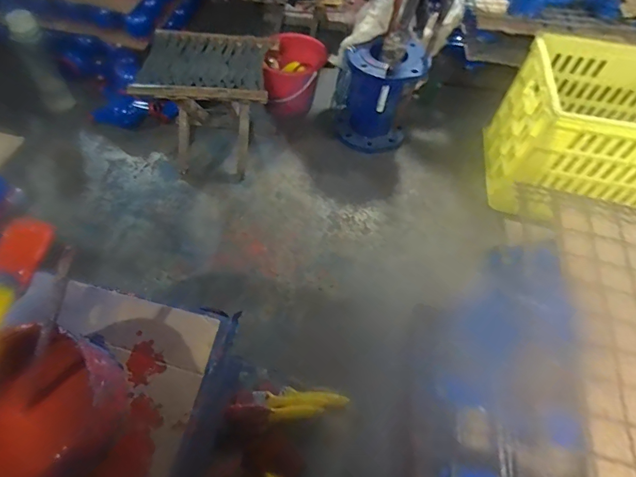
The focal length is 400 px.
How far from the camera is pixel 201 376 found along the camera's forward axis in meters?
0.490

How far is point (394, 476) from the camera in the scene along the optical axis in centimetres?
63.4

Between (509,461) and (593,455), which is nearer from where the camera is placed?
(593,455)

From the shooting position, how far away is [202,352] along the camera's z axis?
50.2cm

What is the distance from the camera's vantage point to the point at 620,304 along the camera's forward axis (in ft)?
1.476

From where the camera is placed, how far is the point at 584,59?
1043 mm

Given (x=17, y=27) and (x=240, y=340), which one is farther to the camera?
(x=17, y=27)

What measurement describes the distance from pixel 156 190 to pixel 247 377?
556 millimetres

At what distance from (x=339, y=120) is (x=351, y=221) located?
32.8 centimetres

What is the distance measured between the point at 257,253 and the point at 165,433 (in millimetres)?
505

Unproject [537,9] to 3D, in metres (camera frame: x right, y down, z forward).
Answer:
(0.518, -0.549, 1.009)

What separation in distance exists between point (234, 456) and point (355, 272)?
1.458ft

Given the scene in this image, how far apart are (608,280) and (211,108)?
967 millimetres

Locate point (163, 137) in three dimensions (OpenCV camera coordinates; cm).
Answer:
(-44.3, -28.9, 109.4)

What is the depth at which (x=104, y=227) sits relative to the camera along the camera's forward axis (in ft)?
3.080

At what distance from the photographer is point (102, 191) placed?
0.968 m

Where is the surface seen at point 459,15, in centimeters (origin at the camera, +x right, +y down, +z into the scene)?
(37.3, -59.7, 110.5)

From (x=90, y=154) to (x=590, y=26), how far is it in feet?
4.410

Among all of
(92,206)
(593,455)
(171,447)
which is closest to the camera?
(593,455)

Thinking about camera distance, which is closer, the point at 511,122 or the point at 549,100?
the point at 549,100

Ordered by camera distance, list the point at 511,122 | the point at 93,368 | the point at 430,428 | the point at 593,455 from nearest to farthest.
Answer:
1. the point at 593,455
2. the point at 93,368
3. the point at 430,428
4. the point at 511,122

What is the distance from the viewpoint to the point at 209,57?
0.902 m

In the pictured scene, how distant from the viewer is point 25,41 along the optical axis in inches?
40.12
